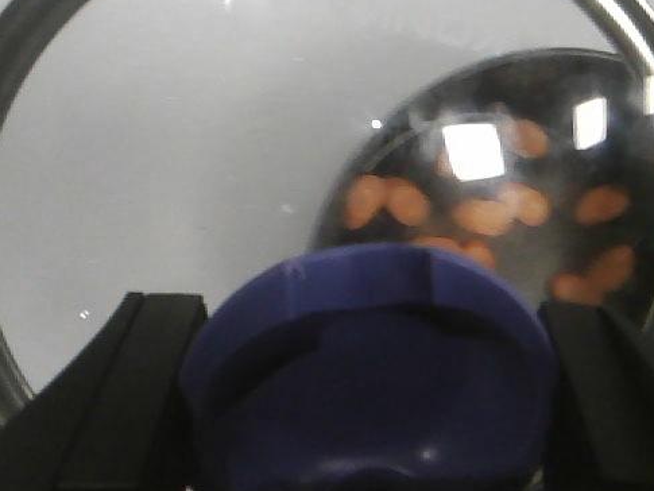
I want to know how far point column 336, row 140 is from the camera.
30.4 cm
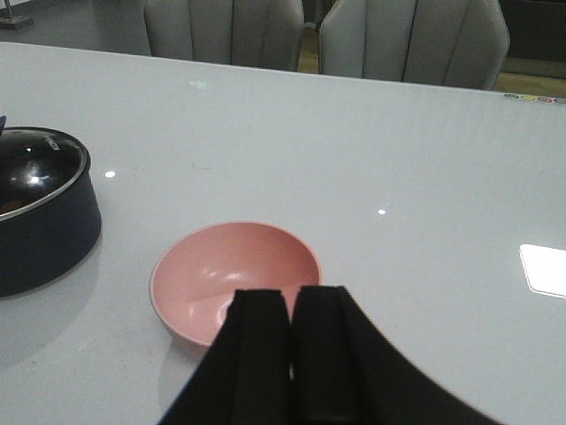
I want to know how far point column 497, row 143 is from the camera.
65.2 cm
